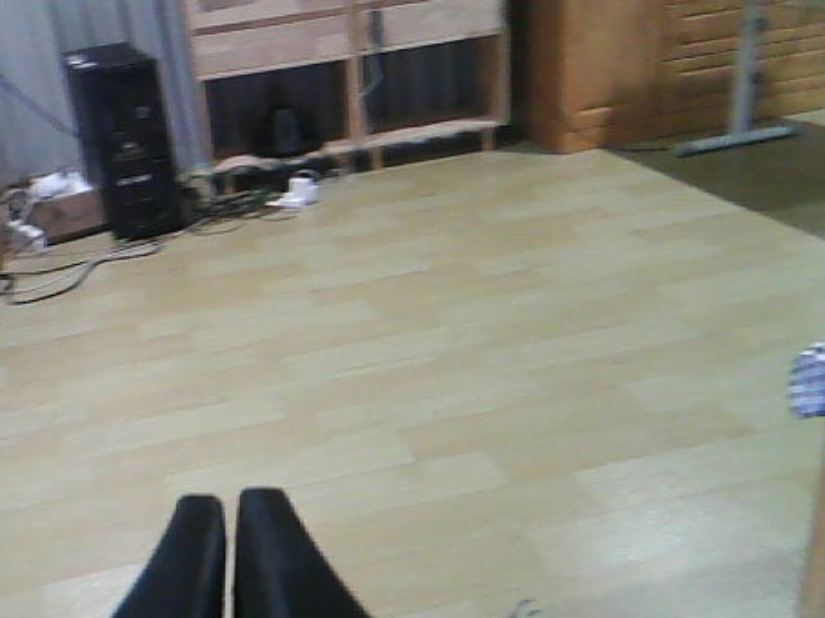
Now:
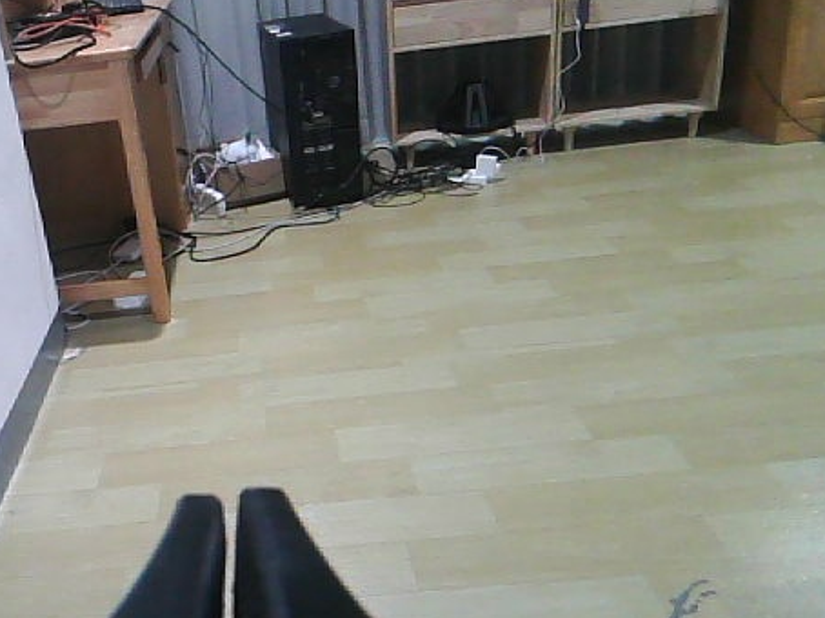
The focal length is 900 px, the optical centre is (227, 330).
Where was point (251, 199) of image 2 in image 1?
[71, 233]
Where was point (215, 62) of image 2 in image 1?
[17, 95]
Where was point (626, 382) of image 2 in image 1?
[443, 399]
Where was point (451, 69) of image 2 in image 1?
[259, 95]
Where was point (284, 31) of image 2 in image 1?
[87, 62]
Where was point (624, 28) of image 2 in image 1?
[416, 50]
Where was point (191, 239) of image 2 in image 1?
[8, 280]
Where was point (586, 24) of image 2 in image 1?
[380, 47]
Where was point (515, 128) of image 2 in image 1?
[326, 150]
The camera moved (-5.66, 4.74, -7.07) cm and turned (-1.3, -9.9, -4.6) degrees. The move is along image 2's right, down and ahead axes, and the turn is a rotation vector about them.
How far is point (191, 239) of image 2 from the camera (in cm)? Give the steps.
In image 1: (8, 280)
Lens distortion: small
Without the rotation = (8, 280) rotated by (1.3, 9.9, 4.6) degrees = (173, 250)
Disparity in x = 173 - 191 = -18 px
Pixels from centre = 173 - 227 = -54 px
Depth = (focal length × move right - pixels from centre × move ahead) / disparity = (900 × (-5.66) - (-54) × (-7.07)) / (-18) = (-5094 - 381.78) / (-18) = -5475.78 / (-18) = 304.2 cm
